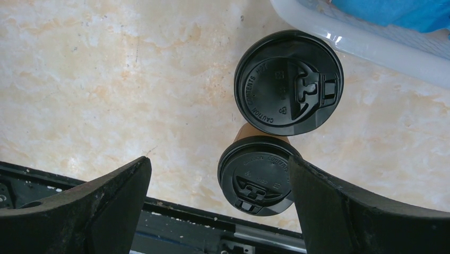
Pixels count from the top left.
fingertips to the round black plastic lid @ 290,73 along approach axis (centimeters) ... 6.6
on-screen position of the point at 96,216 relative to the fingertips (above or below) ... below
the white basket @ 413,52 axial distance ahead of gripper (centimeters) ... 6.0
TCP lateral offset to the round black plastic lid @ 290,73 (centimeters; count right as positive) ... +5.4
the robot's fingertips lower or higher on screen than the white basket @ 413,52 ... lower
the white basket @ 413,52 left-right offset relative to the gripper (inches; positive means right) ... +5.3
